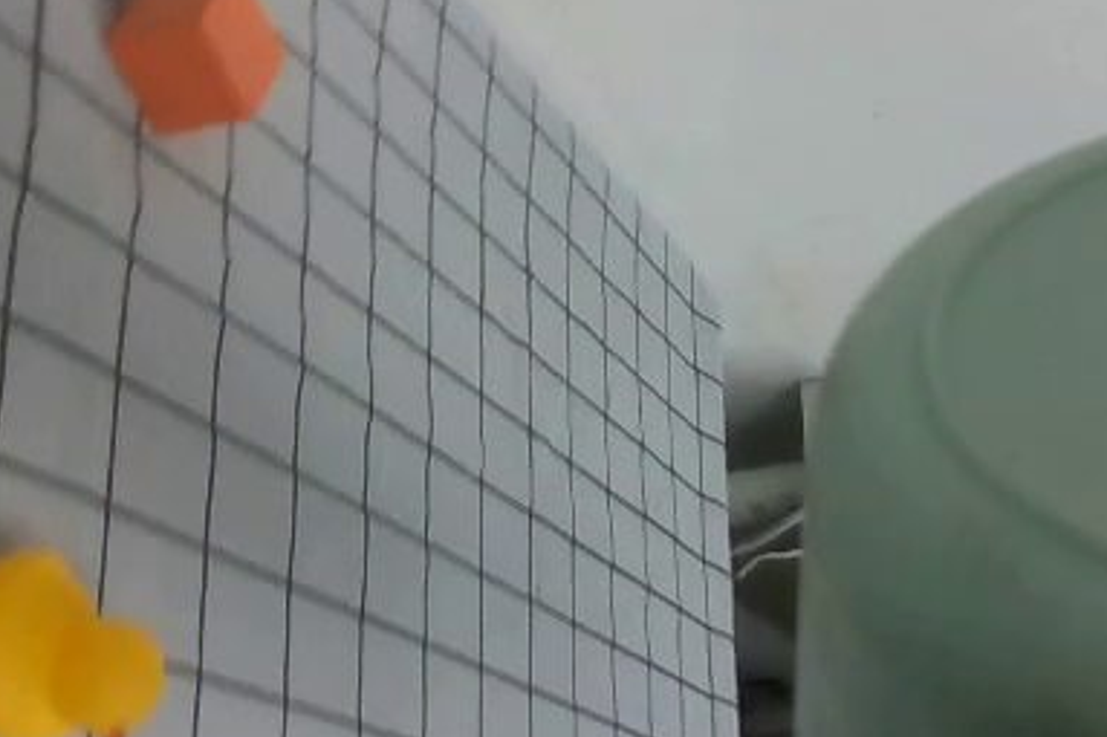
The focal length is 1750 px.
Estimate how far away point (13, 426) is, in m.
0.387
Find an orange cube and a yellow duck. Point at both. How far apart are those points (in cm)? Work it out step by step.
Orange cube: pixel (192, 41), depth ≈ 43.0 cm
Yellow duck: pixel (44, 669), depth ≈ 37.0 cm
Offset in the image plane ≈ 14.7 cm
Depth offset = 43.0 - 37.0 = 6.0 cm
Total distance = sqrt(offset in the image plane^2 + depth offset^2) = sqrt(14.7^2 + 6.0^2) = 15.9 cm
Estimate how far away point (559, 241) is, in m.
0.692
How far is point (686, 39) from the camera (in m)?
0.659
